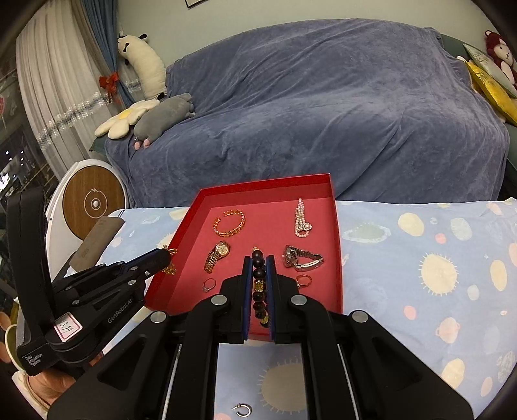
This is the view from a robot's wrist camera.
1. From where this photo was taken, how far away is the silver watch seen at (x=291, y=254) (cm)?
The depth is 25.3 cm.
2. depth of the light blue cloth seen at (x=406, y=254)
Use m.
I'd say 0.211 m.
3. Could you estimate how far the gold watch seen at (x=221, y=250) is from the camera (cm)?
29.6 cm from the camera.
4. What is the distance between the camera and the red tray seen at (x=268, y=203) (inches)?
It's about 14.1 in away.
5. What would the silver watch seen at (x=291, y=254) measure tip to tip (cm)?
close to 4.9 cm
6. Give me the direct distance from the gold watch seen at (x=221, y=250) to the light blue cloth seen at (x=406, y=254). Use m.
I get 0.271 m.
